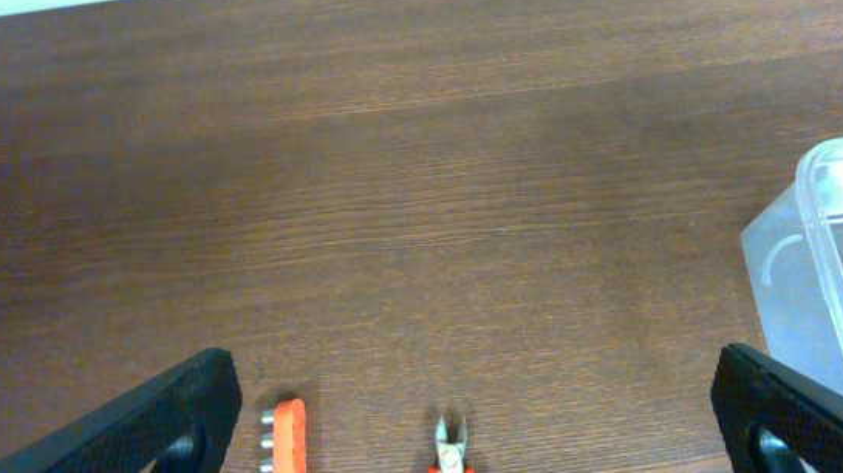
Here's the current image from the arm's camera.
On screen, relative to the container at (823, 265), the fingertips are lower.
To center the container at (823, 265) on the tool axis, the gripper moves 14cm right and 4cm down.
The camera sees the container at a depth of 20cm.
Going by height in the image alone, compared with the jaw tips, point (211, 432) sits lower.
